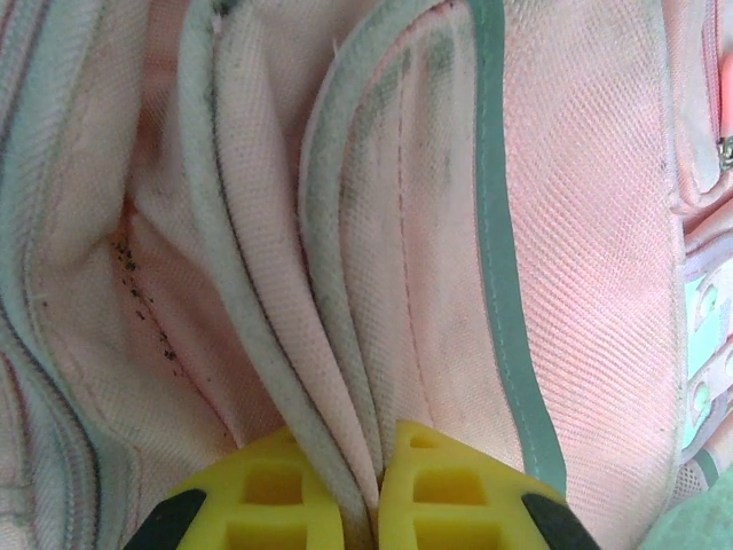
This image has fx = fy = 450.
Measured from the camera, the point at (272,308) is 2.6 inches away.
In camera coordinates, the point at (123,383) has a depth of 3.1 inches.
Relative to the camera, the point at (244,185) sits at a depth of 2.5 inches.
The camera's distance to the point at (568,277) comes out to 5.0 inches.
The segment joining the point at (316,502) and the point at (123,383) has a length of 1.6 inches.
